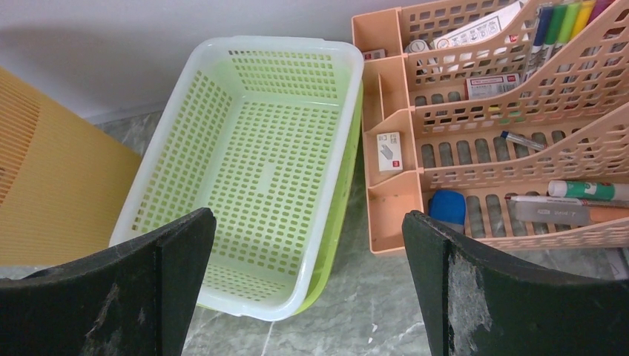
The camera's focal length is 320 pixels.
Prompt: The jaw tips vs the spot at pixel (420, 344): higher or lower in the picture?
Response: higher

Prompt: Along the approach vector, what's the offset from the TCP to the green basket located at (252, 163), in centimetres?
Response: about 26.0 centimetres

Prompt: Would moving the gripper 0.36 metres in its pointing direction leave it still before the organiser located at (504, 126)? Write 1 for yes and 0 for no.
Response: 0

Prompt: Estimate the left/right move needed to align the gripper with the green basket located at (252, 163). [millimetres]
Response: 102 millimetres left

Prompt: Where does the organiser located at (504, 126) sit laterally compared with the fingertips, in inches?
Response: 10.0 inches right

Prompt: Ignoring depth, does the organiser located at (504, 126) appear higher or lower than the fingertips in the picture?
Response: higher

